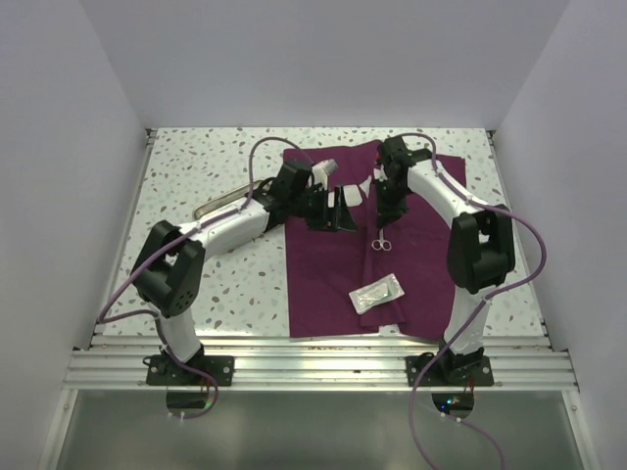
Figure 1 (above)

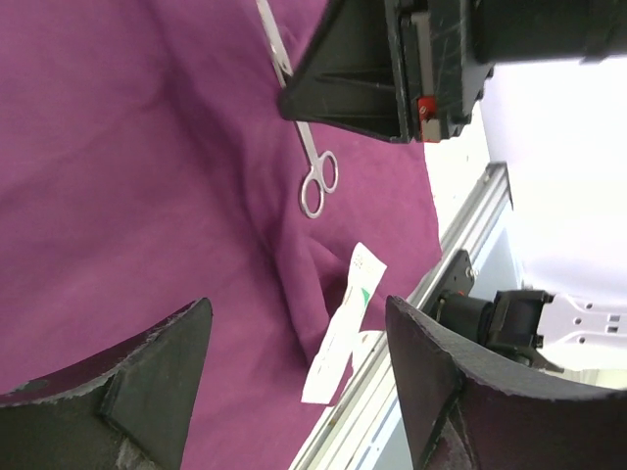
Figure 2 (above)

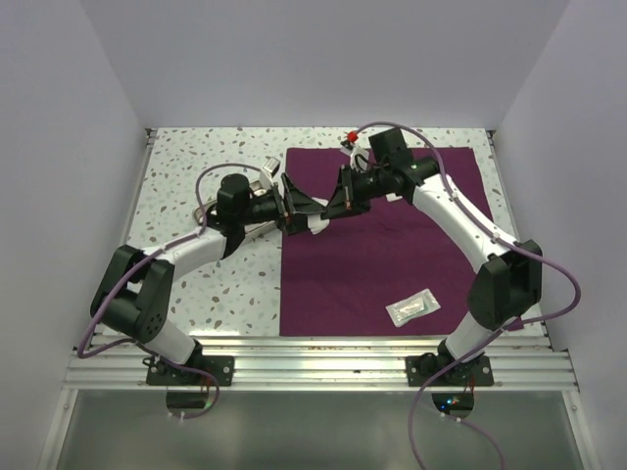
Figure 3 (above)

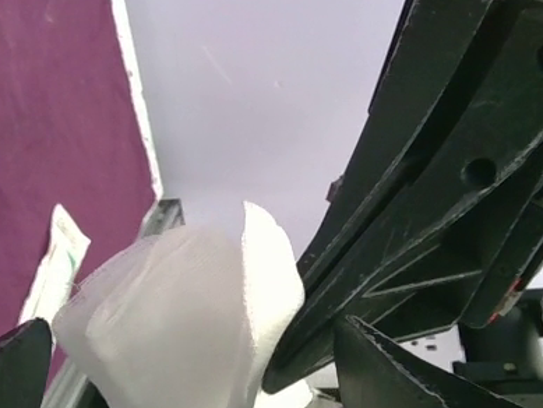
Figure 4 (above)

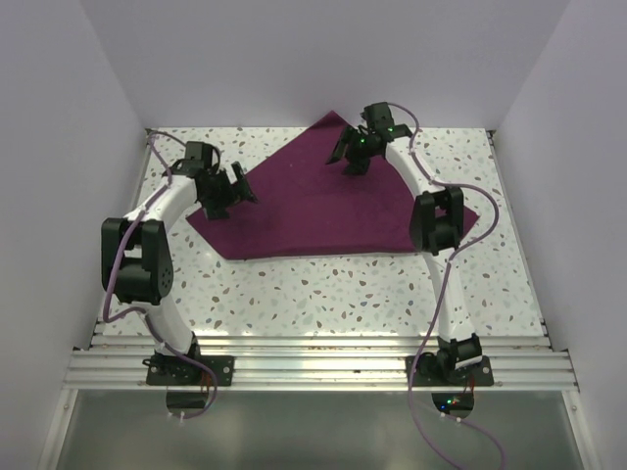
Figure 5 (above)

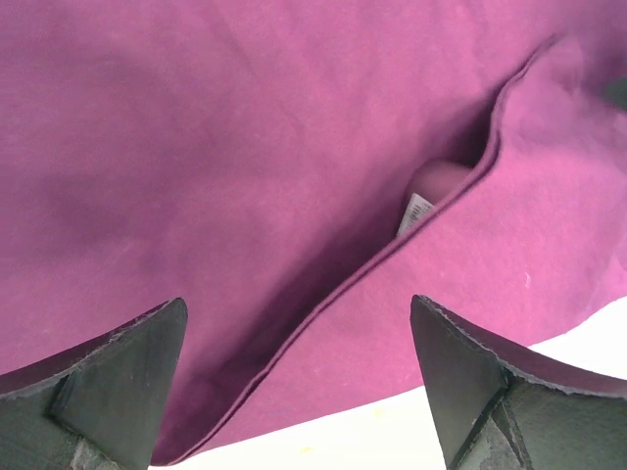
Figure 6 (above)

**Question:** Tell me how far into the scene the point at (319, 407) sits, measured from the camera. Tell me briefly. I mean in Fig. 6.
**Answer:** The point at (319, 407) sits 23.0 cm from the camera.

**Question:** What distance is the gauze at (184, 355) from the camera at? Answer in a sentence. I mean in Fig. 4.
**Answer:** The gauze at (184, 355) has a depth from the camera of 13.0 cm.

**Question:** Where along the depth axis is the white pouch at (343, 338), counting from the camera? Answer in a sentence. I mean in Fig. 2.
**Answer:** From where the picture was taken, the white pouch at (343, 338) is about 33.0 cm away.

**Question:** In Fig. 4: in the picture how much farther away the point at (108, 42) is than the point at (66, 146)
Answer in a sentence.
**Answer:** The front-to-back separation from the point at (66, 146) back to the point at (108, 42) is 10.4 cm.

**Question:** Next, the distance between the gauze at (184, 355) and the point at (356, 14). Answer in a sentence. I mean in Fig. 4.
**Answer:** Taking depth into account, the gauze at (184, 355) and the point at (356, 14) are 60.6 cm apart.

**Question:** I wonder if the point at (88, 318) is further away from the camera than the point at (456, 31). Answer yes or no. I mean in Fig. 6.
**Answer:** no

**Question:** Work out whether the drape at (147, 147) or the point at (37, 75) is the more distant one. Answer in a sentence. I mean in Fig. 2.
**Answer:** Of the drape at (147, 147) and the point at (37, 75), the camera is farther from the drape at (147, 147).

